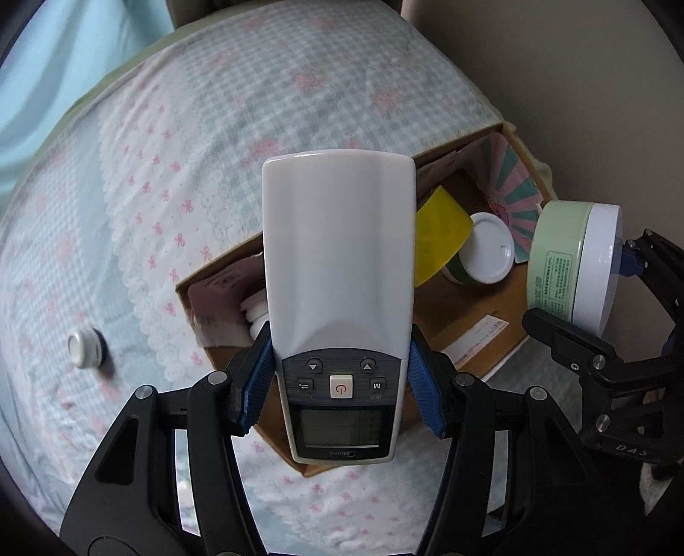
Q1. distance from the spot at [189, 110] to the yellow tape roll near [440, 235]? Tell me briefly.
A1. Around 0.347 m.

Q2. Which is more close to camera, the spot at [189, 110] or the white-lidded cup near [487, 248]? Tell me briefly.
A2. Going with the white-lidded cup near [487, 248].

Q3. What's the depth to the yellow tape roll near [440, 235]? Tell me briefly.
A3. It's roughly 0.186 m from the lens.

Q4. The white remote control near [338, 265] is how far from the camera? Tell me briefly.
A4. Estimated at 0.090 m.

